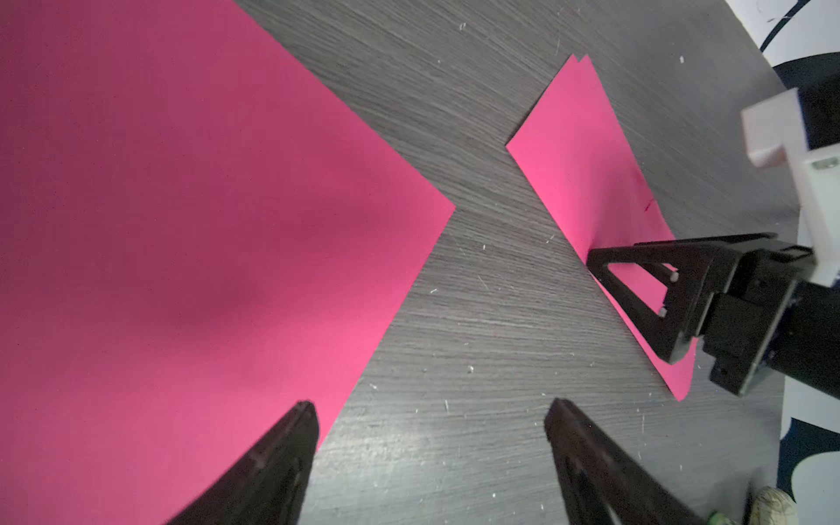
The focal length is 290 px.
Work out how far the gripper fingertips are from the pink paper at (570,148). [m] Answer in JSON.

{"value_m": 0.20}

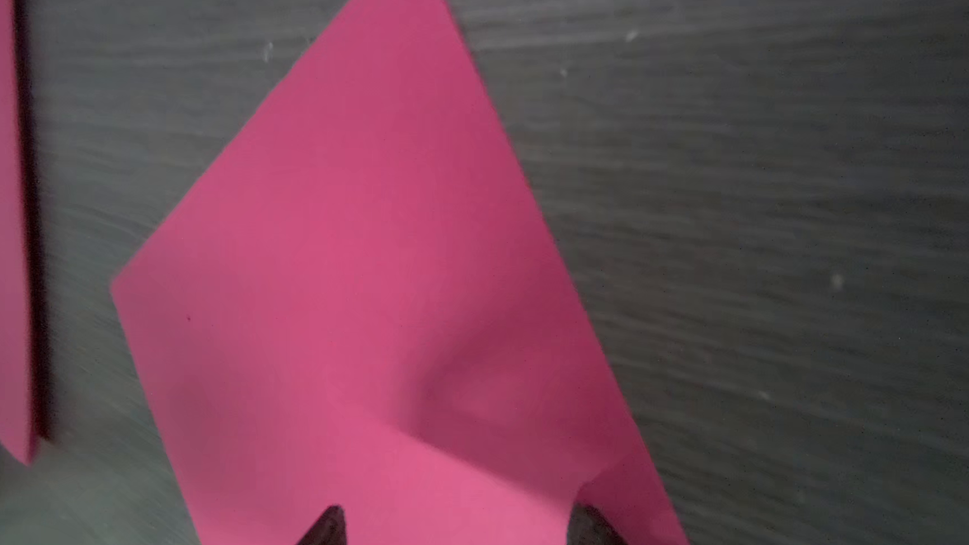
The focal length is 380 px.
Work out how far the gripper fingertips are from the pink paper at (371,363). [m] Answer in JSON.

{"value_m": 0.05}

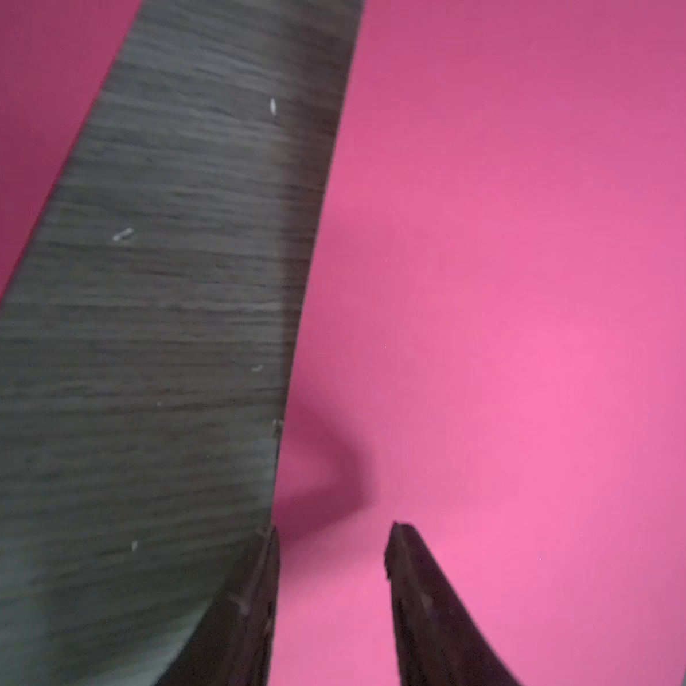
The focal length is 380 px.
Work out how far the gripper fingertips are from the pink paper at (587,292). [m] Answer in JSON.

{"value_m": 0.09}

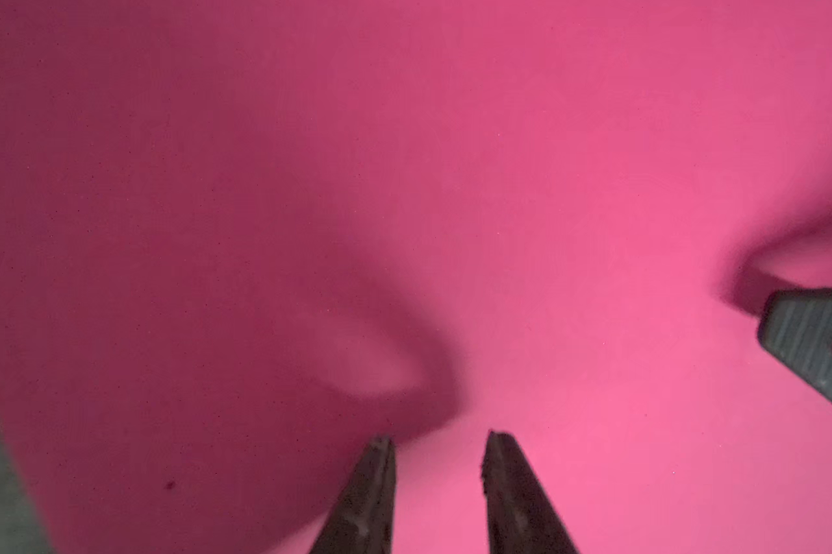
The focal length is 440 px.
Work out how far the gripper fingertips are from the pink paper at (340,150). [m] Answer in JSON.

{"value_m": 0.07}

